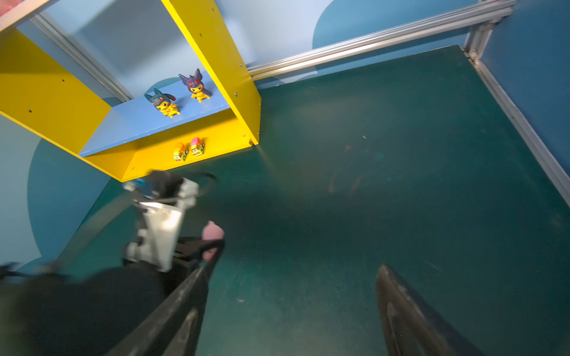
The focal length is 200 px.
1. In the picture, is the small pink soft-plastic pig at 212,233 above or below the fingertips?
Above
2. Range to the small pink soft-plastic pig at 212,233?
Around 27.6cm
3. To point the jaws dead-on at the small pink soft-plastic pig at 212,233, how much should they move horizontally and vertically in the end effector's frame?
Left: 10.2cm / down: 11.1cm
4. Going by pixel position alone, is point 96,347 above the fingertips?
No
